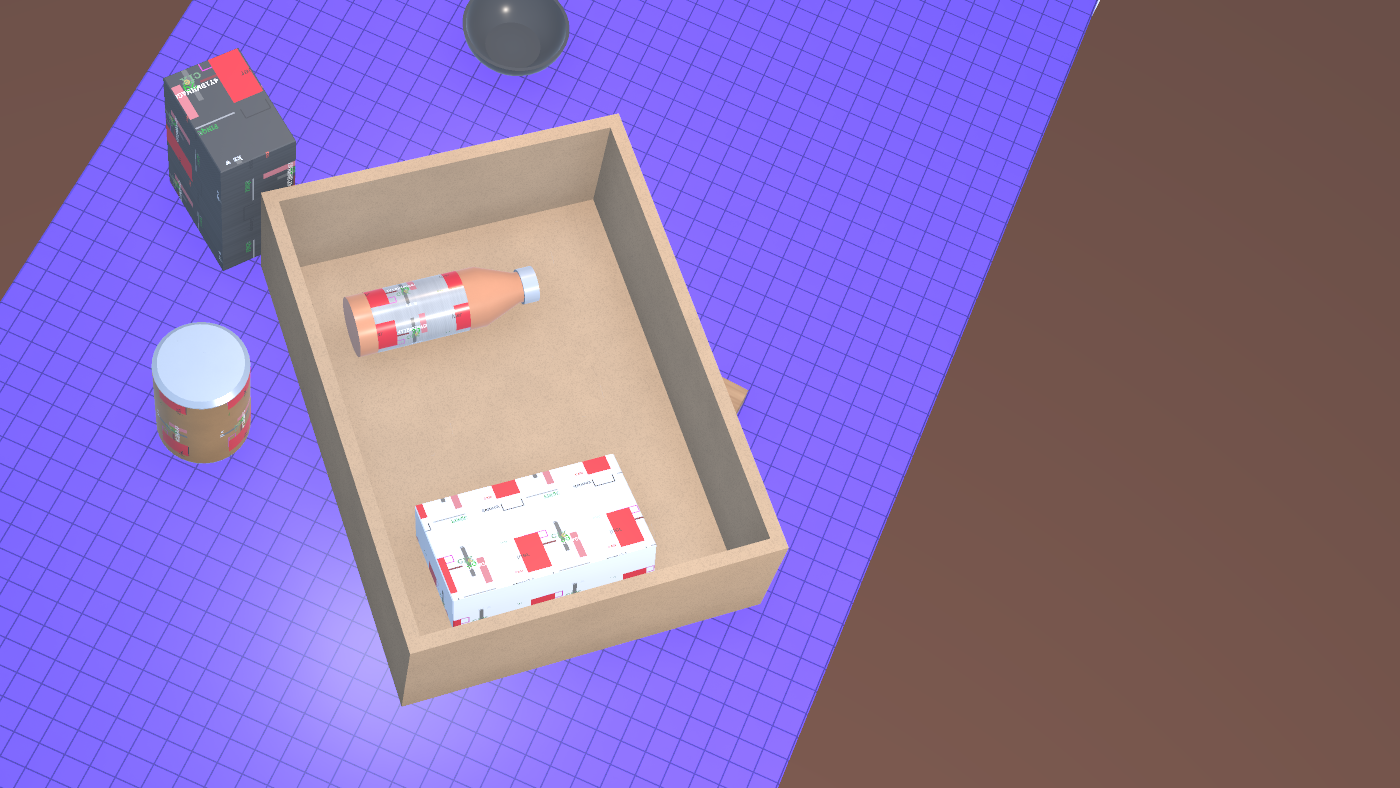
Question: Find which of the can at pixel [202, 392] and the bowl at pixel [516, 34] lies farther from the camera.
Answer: bowl

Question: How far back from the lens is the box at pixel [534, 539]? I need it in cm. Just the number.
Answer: 192

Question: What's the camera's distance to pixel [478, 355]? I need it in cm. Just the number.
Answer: 204

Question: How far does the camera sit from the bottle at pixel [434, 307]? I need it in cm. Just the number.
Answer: 200

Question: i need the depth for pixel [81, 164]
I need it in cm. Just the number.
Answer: 311

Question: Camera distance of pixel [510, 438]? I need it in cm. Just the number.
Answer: 201

